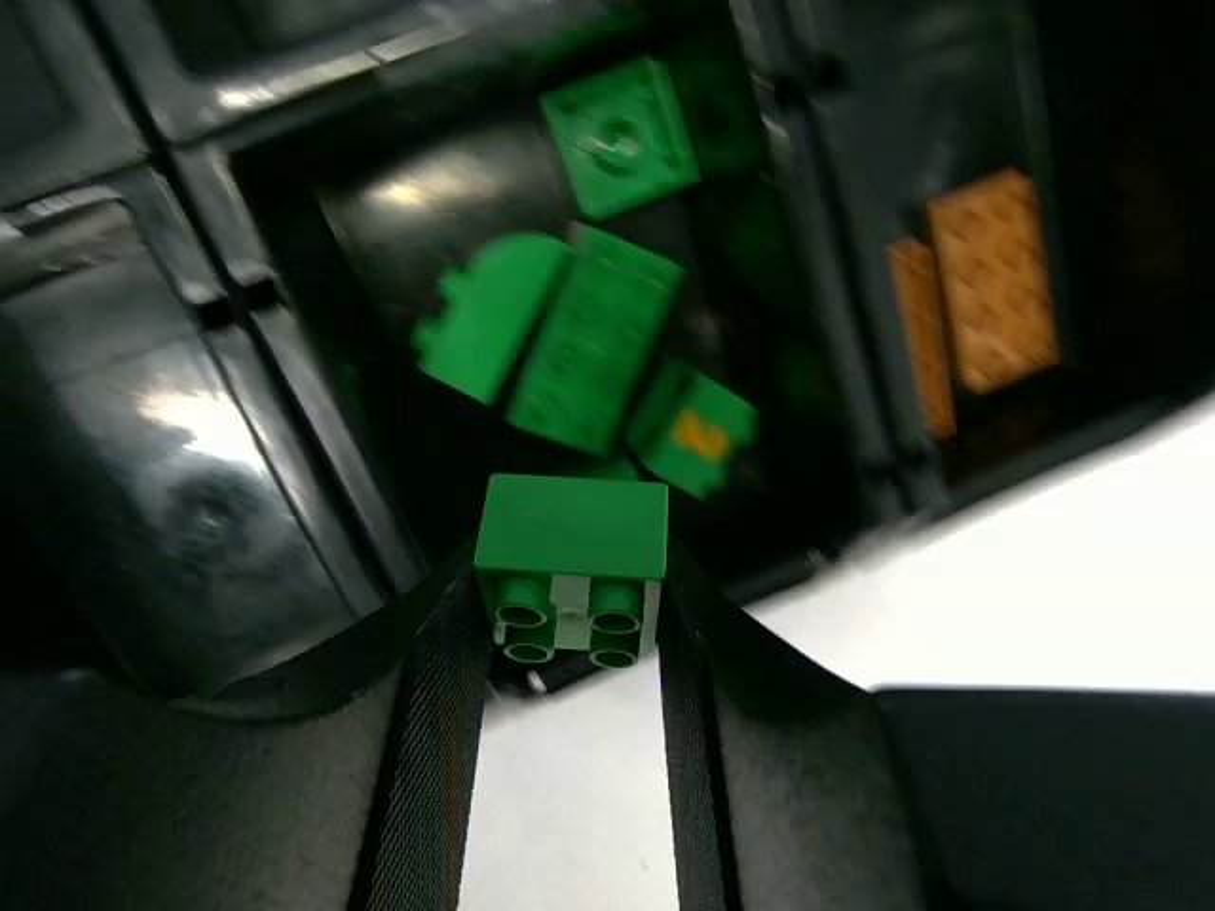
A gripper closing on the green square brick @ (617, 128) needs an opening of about 35mm.
